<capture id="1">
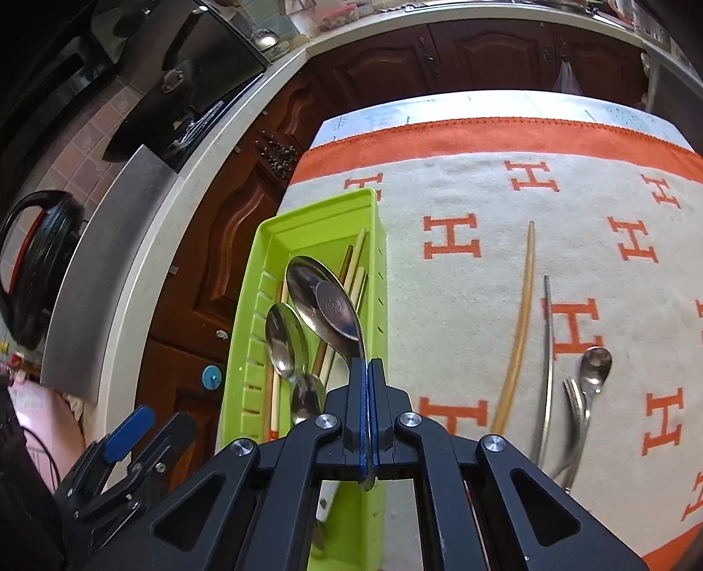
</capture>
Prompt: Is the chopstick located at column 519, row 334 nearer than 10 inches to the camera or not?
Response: Yes.

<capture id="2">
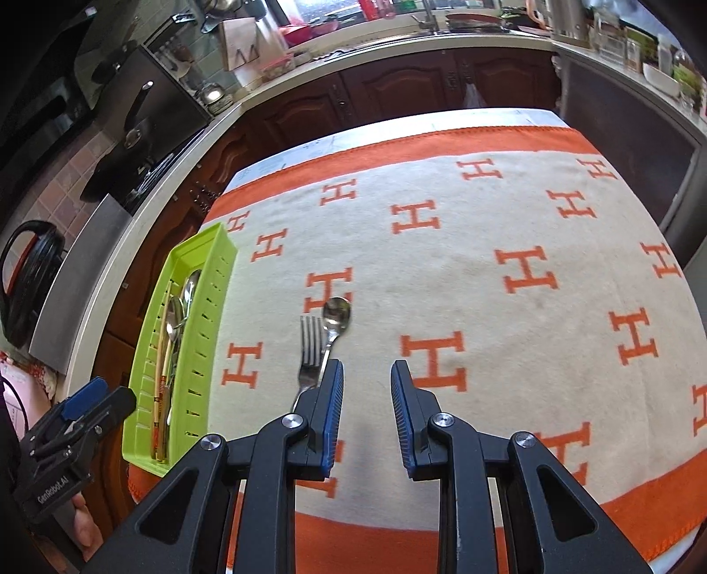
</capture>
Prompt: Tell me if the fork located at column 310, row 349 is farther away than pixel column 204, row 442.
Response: Yes.

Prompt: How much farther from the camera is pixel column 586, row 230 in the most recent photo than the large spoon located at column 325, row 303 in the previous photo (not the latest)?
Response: 2.0 inches.

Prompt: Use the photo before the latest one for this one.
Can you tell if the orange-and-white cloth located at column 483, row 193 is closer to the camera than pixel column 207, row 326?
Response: Yes.

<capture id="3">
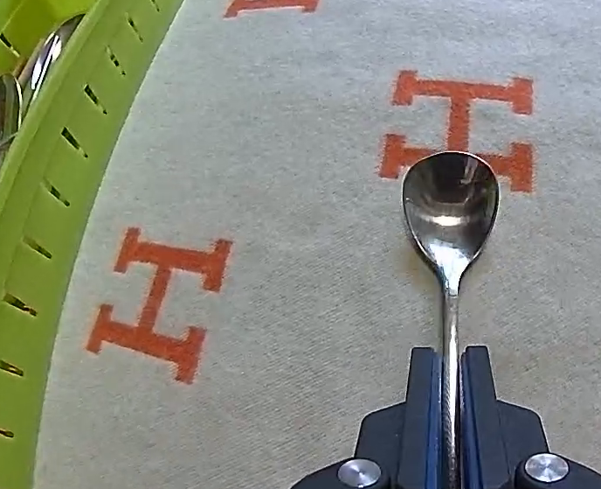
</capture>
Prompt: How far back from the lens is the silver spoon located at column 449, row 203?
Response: 5.6 inches.

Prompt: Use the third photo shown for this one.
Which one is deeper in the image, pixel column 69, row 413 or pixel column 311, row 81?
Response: Pixel column 311, row 81.

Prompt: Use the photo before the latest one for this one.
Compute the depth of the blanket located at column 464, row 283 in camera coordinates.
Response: 8.2 inches.

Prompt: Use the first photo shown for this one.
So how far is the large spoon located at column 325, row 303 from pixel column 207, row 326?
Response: 11.7 inches.

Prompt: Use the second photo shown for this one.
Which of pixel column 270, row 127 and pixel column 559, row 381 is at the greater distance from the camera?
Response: Pixel column 270, row 127.

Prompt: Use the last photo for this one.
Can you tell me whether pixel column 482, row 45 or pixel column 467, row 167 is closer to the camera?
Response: Pixel column 467, row 167.

